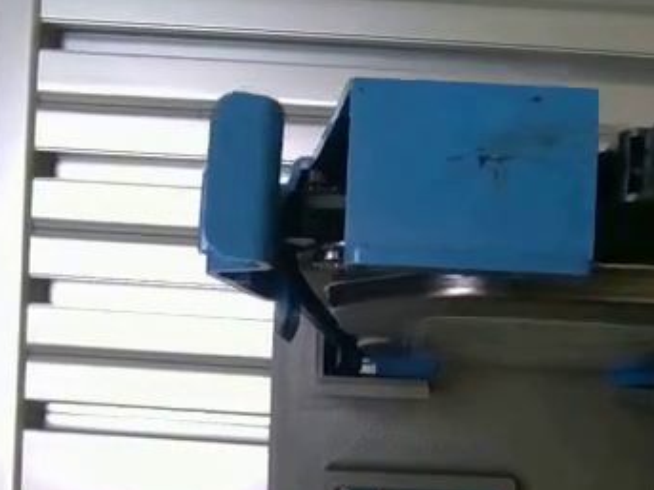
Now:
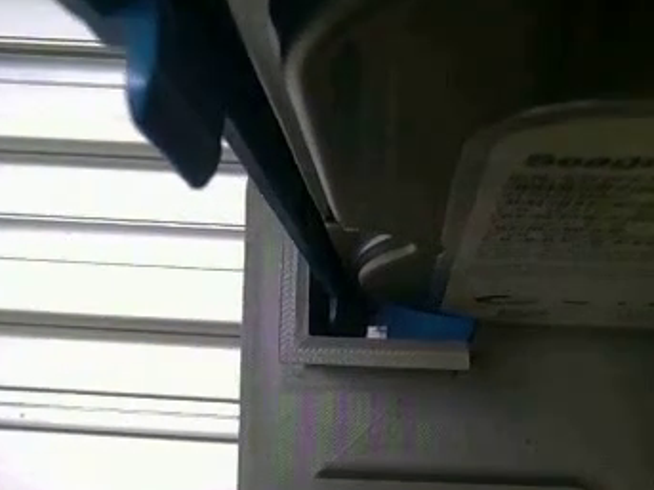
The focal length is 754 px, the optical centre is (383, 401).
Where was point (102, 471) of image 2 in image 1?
[167, 466]
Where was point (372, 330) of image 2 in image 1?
[366, 366]
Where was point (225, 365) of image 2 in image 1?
[260, 388]
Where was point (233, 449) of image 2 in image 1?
[265, 450]
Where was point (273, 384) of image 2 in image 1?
[294, 404]
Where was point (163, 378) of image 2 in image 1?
[213, 398]
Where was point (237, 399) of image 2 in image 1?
[268, 413]
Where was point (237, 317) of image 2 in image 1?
[268, 355]
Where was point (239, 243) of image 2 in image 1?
[269, 301]
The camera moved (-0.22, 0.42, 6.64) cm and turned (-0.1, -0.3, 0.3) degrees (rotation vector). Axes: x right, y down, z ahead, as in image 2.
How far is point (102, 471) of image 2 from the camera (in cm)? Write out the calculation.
Match in image 1: (167, 466)
Lens distortion: small
Corrected for the turn = (167, 466) rotated by (0.1, 0.3, -0.3) degrees = (172, 466)
Disparity in x = 172 − 102 = 70 px
Pixels from centre = 172 − 383 = -211 px
Depth = (focal length × move right − pixels from centre × move ahead) ÷ disparity = (754 × (-0.22) − (-211) × 6.64) ÷ 70 = (-165.88 − (-1401.04)) ÷ 70 = 1235.16 ÷ 70 = 17.6 cm
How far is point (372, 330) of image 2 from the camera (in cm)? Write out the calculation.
Match in image 1: (366, 366)
Lens distortion: small
Corrected for the turn = (366, 366) rotated by (0.1, 0.3, -0.3) degrees = (370, 365)
Disparity in y = 365 − 330 = 35 px
Pixels from centre = 365 − 401 = -36 px
Depth = (focal length × move down − pixels from centre × move ahead) ÷ disparity = (754 × 0.42 − (-36) × 6.64) ÷ 35 = (316.68 − (-239.04)) ÷ 35 = 555.72 ÷ 35 = 15.9 cm
